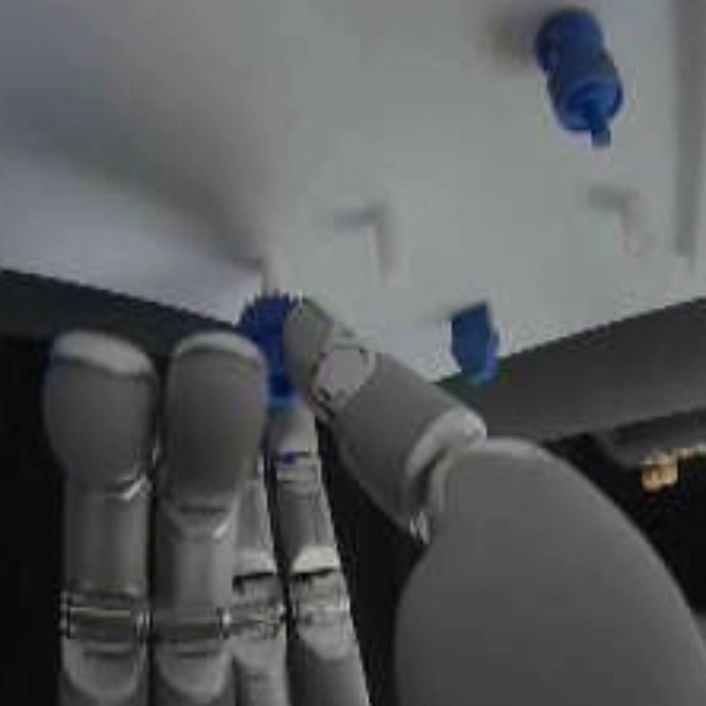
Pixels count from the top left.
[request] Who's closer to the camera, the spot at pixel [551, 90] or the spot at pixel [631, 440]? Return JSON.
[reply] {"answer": "spot at pixel [551, 90]"}
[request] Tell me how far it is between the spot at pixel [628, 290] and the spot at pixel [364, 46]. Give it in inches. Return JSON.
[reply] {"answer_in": 6.1}
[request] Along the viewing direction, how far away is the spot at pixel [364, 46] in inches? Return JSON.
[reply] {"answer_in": 3.1}
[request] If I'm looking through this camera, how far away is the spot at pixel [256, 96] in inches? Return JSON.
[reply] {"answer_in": 3.4}
